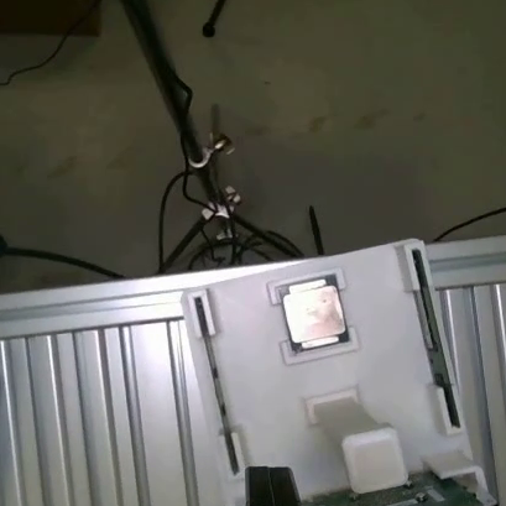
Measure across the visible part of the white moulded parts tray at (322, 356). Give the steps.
Real size ≈ 18.7 cm
Edges: (211, 436), (449, 378)
Size in the image = sqrt((449 - 211)^2 + (436 - 378)^2) = 245 px
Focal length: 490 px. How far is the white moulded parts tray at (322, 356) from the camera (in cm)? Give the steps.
Distance from the camera = focal length * real size / size in the image = 490 * 18.7 / 245 = 37.4 cm
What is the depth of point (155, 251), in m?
1.247
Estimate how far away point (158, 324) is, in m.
0.398
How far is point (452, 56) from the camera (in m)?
1.256
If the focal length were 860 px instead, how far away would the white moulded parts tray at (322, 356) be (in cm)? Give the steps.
Distance from the camera = focal length * real size / size in the image = 860 * 18.7 / 245 = 65.6 cm
